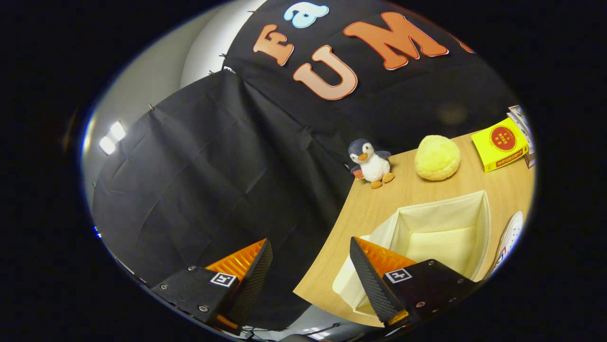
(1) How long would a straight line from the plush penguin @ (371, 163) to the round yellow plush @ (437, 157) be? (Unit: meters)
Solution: Around 0.263 meters.
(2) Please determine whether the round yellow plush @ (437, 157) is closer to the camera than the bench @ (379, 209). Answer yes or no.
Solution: Yes.
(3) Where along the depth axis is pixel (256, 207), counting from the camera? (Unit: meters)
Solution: Somewhere near 0.770 meters.
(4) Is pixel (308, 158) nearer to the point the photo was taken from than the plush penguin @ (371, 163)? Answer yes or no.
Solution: No.
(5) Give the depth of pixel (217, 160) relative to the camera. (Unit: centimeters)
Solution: Approximately 70.3 centimeters.
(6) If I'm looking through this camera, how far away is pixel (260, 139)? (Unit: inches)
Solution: Pixel (260, 139) sits about 33.0 inches away.
